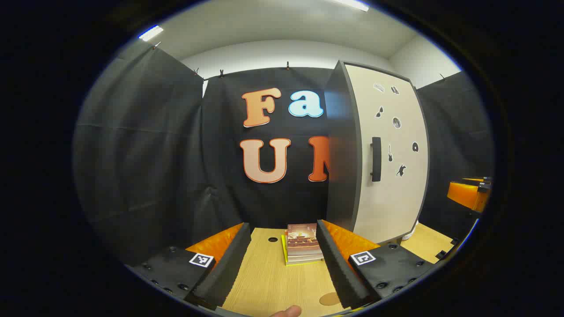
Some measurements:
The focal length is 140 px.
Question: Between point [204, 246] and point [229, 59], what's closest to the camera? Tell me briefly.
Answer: Point [204, 246], it seems.

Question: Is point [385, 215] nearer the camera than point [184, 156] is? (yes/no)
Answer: Yes.

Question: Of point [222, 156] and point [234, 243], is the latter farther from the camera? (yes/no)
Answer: No.

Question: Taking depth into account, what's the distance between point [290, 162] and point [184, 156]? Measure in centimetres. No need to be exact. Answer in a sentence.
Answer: It comes to 65 centimeters.

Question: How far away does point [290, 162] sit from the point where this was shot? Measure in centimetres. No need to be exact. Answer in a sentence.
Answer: It's 87 centimeters away.

